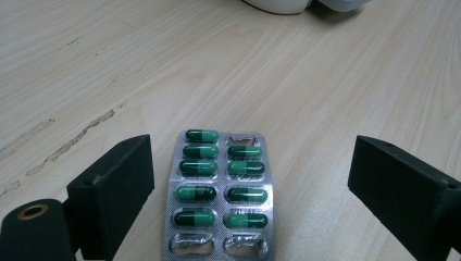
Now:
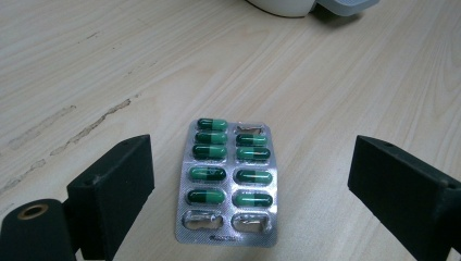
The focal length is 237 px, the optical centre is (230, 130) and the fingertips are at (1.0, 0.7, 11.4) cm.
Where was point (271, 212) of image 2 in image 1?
[266, 233]
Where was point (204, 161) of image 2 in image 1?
[193, 178]
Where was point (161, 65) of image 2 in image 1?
[147, 72]
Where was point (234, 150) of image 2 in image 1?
[225, 164]
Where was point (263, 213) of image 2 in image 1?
[258, 235]
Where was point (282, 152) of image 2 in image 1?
[278, 164]
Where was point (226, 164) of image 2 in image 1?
[216, 180]
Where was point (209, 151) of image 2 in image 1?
[197, 168]
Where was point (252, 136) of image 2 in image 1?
[245, 148]
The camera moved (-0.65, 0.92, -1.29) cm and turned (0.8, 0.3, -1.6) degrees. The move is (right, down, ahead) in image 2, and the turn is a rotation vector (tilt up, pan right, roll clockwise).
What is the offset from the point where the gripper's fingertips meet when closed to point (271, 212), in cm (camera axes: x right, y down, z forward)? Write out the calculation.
Same point in image 1: (266, 233)
Lens distortion: small
Corrected for the turn = (266, 233) rotated by (-0.8, -0.3, 1.6) degrees = (262, 238)
Parallax in y = 238 − 212 = 26 px
Pixels from centre = 238 − 130 = 108 px
Depth = (focal length × move down − pixels from centre × move ahead) ÷ parallax = (237 × 0.92 − 108 × (-1.29)) ÷ 26 = (218.04 − (-139.32)) ÷ 26 = 357.36 ÷ 26 = 13.7 cm
Right of the camera = (x − centre x) × depth ÷ focal length = (271 − 230) × 13.7 ÷ 237 = 2.4 cm
Down from the camera = (y − centre y) × depth ÷ focal length = (212 − 130) × 13.7 ÷ 237 = 4.7 cm
From the fingertips = (right, down, depth) − fingertips = (2.4, 4.7, 13.7) − (1.0, 0.7, 11.4) = (1.4, 4.0, 2.3) cm
Would the fingertips close on that exact spot? no
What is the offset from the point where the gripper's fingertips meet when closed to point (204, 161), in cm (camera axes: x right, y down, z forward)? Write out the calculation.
Same point in image 1: (193, 178)
Lens distortion: small
Corrected for the turn = (193, 178) rotated by (-0.8, -0.3, 1.6) degrees = (190, 180)
Parallax in y = 180 − 161 = 19 px
Pixels from centre = 180 − 130 = 50 px
Depth = (focal length × move down − pixels from centre × move ahead) ÷ parallax = (237 × 0.92 − 50 × (-1.29)) ÷ 19 = (218.04 − (-64.5)) ÷ 19 = 282.54 ÷ 19 = 14.9 cm
Right of the camera = (x − centre x) × depth ÷ focal length = (204 − 230) × 14.9 ÷ 237 = -1.6 cm
Down from the camera = (y − centre y) × depth ÷ focal length = (161 − 130) × 14.9 ÷ 237 = 1.9 cm
From the fingertips = (right, down, depth) − fingertips = (-1.6, 1.9, 14.9) − (1.0, 0.7, 11.4) = (-2.6, 1.2, 3.5) cm
Would the fingertips close on that exact spot? no
